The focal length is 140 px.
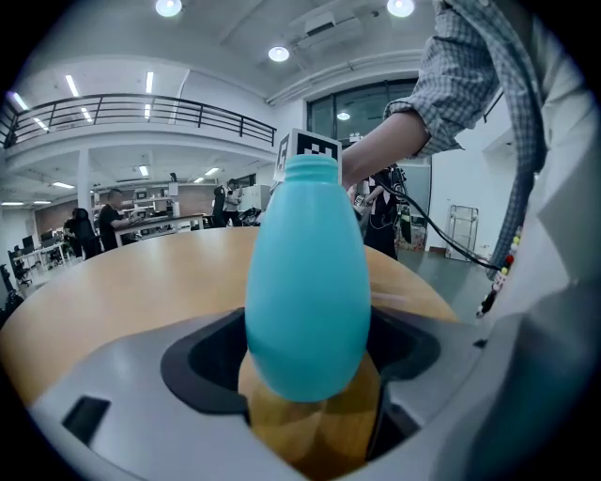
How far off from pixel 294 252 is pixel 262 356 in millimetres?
72

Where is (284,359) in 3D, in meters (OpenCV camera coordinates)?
(-0.011, 0.071, 0.069)

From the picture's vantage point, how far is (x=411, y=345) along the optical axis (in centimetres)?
5.0

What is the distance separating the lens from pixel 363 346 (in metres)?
0.079

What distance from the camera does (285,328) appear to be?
6.8cm

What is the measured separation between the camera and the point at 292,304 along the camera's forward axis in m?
0.068

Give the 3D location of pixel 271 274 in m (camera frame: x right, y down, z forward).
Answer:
(-0.016, 0.019, 0.073)

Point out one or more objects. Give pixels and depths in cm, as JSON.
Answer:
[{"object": "turquoise bottle", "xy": [308, 283], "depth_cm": 6.9}]

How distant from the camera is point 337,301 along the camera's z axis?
69 mm

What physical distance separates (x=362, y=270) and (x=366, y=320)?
0.034 meters

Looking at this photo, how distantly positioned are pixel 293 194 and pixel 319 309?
0.208 feet

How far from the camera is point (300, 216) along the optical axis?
0.075 m

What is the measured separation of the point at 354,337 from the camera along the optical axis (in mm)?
73

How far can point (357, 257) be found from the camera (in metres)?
0.078

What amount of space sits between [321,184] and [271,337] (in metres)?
0.092
